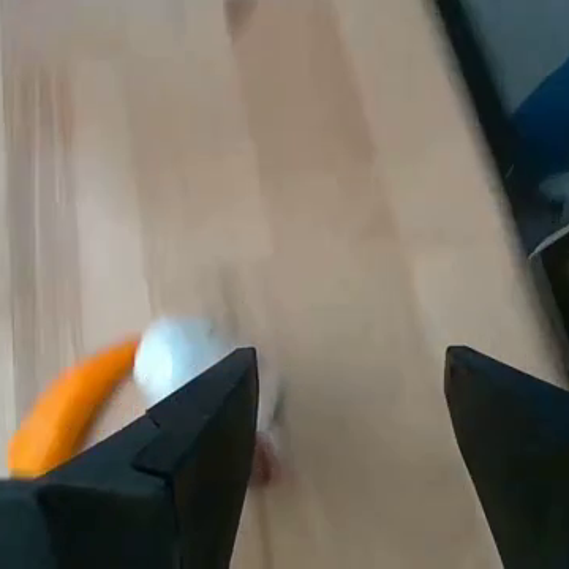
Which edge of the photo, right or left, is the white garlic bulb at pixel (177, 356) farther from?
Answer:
Right.
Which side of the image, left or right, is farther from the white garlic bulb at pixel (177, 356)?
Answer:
Right.
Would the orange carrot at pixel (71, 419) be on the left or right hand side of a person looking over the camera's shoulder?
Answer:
Left.
